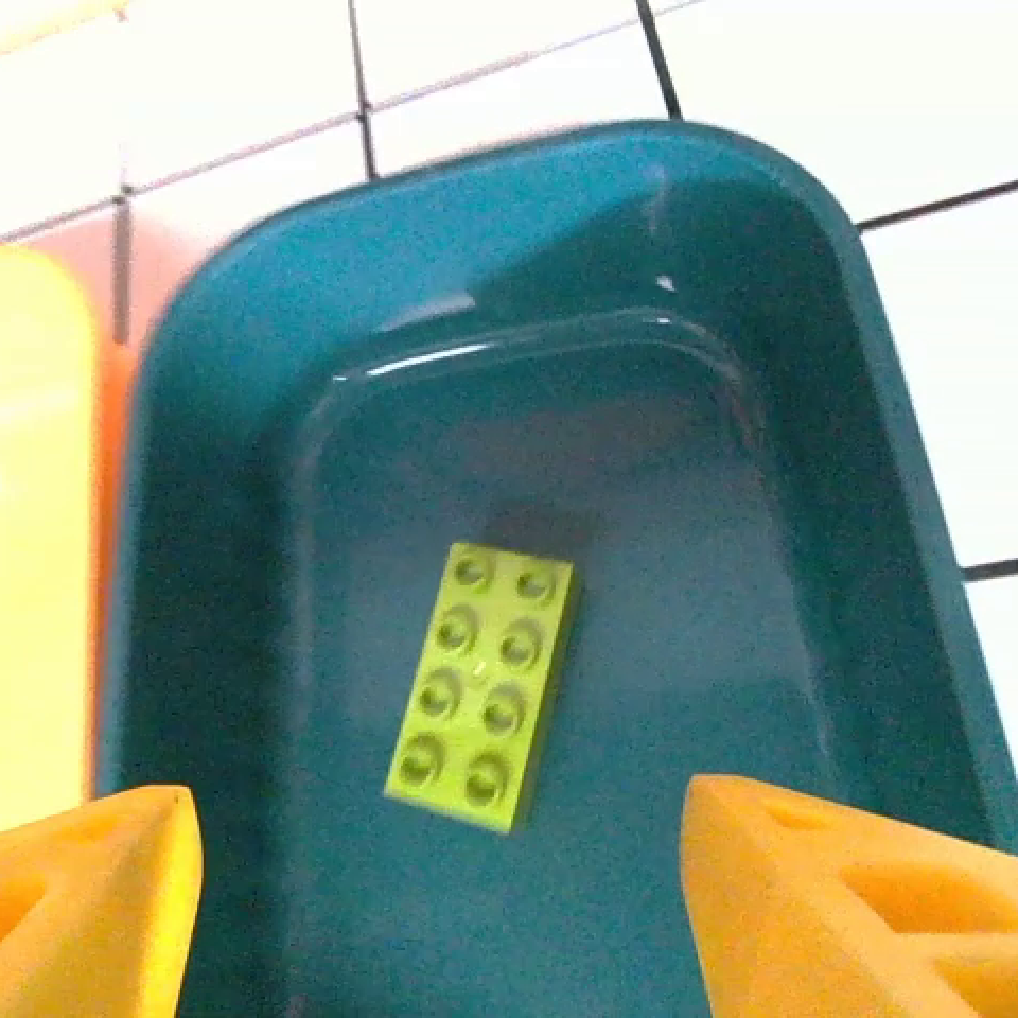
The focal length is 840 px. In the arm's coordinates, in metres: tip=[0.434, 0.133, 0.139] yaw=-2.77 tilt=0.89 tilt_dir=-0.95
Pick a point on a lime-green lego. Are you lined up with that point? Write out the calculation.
Lime-green lego: pixel (482, 679)
Going straight down, the gripper lands at: (584, 841)
Gap right in the image ≈ -0.019 m
Gap up in the image ≈ 0.036 m
Image right, in the arm's axes = (cos(yaw), sin(yaw)) = (cos(-2.77), sin(-2.77)) = (-0.932, -0.363)
Image up, in the arm's axes = (-sin(yaw), cos(yaw)) = (0.363, -0.932)
Move = gap right × image right + gap up × image up = -0.019 × (-0.932, -0.363) + 0.036 × (0.363, -0.932) = (0.031, -0.027) m
Target = tip + move = (0.434, 0.133) + (0.031, -0.027) = (0.465, 0.106) m
Distance to move = √(0.031² + (-0.027)²) = 0.041 m
Lined up (within 0.02 m)? 0.041 ≥ 0.02, so no
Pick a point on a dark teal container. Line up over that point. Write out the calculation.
Dark teal container: pixel (885, 488)
Going straight down, the gripper lands at: (584, 841)
Gap right in the image ≈ 0.068 m
Gap up in the image ≈ 0.059 m
Image right, in the arm's axes = (cos(yaw), sin(yaw)) = (cos(-2.77), sin(-2.77)) = (-0.932, -0.363)
Image up, in the arm's axes = (-sin(yaw), cos(yaw)) = (0.363, -0.932)
Move = gap right × image right + gap up × image up = 0.068 × (-0.932, -0.363) + 0.059 × (0.363, -0.932) = (-0.042, -0.080) m
Target = tip + move = (0.434, 0.133) + (-0.042, -0.080) = (0.392, 0.053) m
Distance to move = √((-0.042)² + (-0.080)²) = 0.090 m
Already lined up (within 0.02 m)? 0.090 ≥ 0.02, so no
